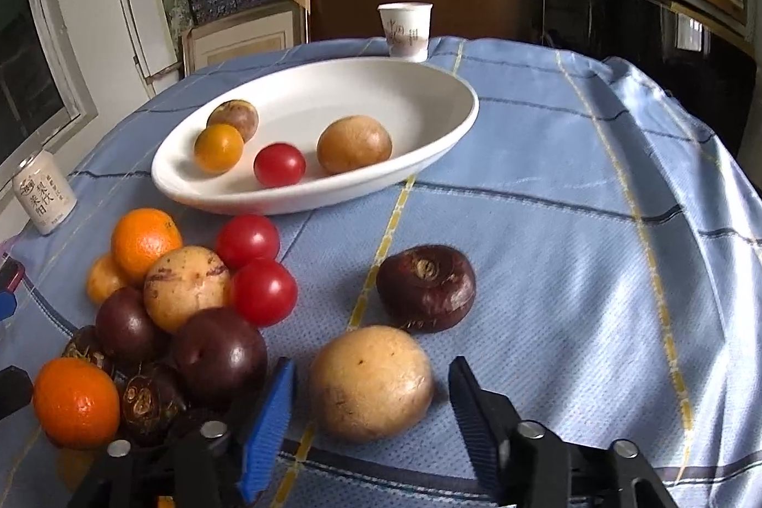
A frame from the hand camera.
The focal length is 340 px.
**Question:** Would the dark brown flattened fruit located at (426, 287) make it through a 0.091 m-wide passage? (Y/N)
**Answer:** Y

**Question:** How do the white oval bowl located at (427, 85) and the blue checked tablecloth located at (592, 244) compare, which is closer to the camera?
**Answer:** the blue checked tablecloth

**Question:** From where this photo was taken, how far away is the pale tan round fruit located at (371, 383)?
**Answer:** about 10.3 cm

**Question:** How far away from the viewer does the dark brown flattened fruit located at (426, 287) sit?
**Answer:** about 13.4 cm

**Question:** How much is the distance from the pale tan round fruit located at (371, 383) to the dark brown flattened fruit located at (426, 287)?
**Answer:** about 4.8 cm

